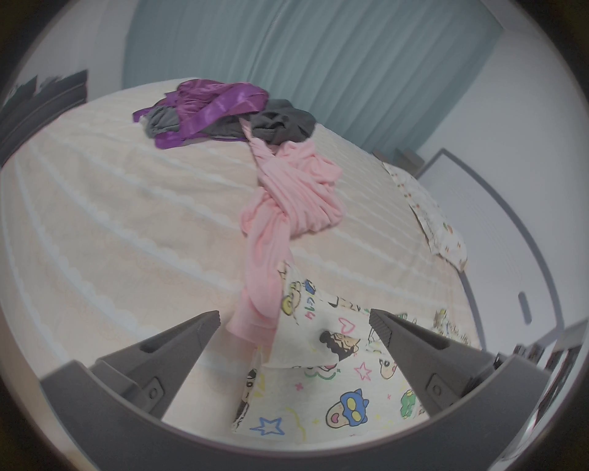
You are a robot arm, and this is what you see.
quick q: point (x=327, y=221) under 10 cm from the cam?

Nope

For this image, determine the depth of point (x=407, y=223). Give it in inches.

~20.9 in

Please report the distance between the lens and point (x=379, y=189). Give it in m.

~0.603 m

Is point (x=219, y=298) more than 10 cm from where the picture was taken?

Yep

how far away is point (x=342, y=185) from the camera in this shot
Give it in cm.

~44.1 cm

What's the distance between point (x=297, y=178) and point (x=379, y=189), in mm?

~508 mm

